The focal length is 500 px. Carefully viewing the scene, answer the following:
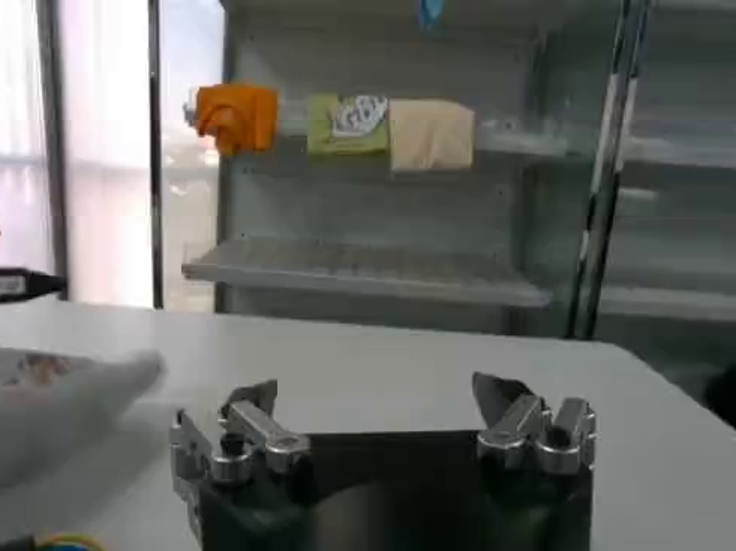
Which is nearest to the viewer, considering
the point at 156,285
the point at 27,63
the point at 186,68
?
the point at 156,285

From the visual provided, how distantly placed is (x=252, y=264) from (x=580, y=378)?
88.8cm

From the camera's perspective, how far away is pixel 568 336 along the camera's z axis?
1.117 m

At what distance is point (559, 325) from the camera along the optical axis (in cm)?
115.8

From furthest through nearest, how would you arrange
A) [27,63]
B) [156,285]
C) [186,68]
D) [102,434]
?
[27,63] → [186,68] → [156,285] → [102,434]

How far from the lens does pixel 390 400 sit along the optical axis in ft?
1.531

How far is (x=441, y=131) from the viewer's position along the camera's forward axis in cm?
113.3

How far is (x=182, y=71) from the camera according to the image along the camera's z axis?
1.342 metres

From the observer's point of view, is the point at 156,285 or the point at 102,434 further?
the point at 156,285

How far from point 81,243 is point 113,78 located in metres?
0.608

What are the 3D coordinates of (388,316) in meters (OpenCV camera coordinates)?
(0.066, 0.130, 1.569)

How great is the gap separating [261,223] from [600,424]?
4.209 feet

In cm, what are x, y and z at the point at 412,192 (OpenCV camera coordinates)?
(13.8, -25.4, 153.2)

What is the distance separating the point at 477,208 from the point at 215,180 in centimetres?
79.5

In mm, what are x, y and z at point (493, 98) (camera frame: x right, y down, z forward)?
(377, -530, 1493)

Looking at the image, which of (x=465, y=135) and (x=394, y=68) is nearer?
(x=465, y=135)

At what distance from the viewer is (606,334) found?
160.4cm

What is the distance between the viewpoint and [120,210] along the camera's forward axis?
1817 mm

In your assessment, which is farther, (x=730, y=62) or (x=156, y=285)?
(x=730, y=62)

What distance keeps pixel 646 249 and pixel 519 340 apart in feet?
3.655

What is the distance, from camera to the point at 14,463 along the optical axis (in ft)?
1.034

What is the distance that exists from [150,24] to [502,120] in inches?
38.63

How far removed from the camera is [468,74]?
58.32 inches
